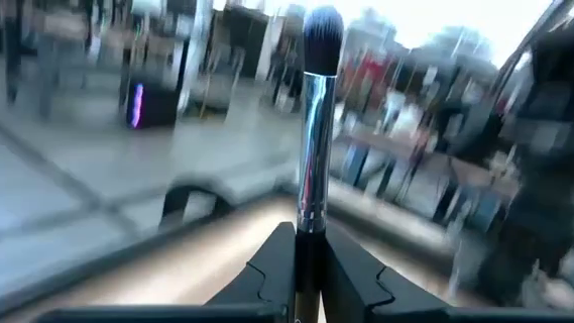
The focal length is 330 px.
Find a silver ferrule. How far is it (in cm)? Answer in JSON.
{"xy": [321, 84], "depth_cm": 7.7}
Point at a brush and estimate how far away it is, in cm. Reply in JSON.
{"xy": [323, 21], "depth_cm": 7.2}
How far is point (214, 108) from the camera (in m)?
4.124
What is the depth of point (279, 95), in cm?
522.3
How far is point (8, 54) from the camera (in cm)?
273.7
